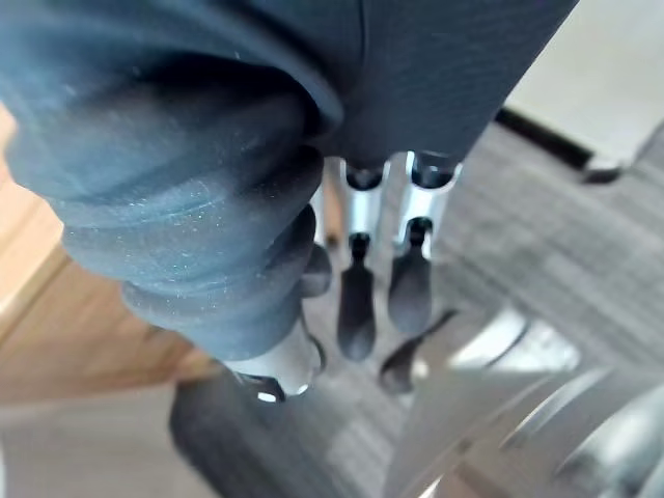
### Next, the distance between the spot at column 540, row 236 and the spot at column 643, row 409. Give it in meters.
0.467 metres or so.

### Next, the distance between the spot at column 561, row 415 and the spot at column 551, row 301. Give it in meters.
0.446 metres or so.

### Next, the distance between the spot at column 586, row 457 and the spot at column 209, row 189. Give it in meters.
0.177 metres or so.

